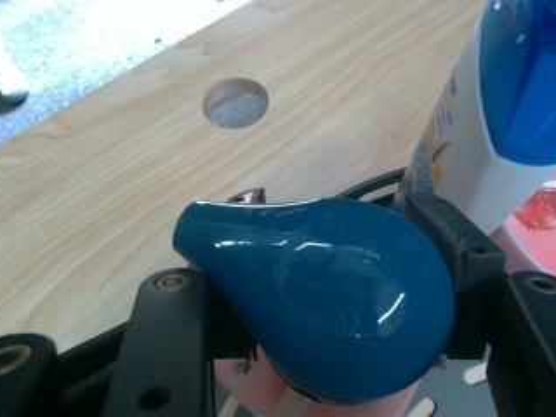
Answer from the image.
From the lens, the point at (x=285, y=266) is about 0.075 m away.
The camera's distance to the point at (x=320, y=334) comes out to 0.069 m.
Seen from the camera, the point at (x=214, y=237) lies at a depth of 0.082 m.
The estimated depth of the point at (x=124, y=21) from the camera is 1.270 m.
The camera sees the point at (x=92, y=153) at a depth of 0.275 m.
